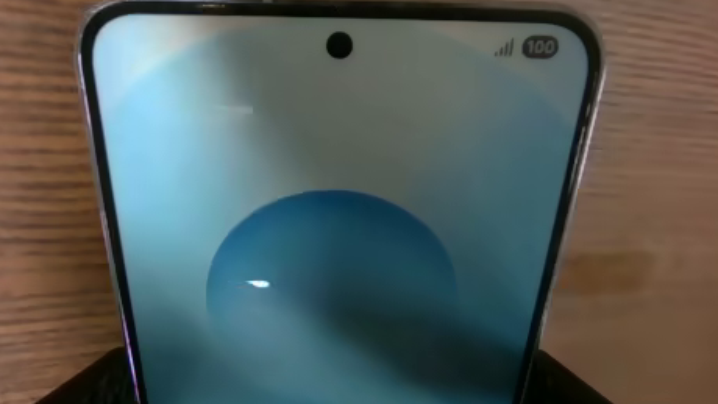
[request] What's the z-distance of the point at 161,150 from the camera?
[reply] approximately 6.7 centimetres
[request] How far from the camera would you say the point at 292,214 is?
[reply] approximately 7.3 centimetres
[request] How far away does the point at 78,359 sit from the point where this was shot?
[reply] approximately 10.2 centimetres
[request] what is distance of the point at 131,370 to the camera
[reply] approximately 8.1 centimetres
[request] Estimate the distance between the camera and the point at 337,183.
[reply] approximately 7.1 centimetres
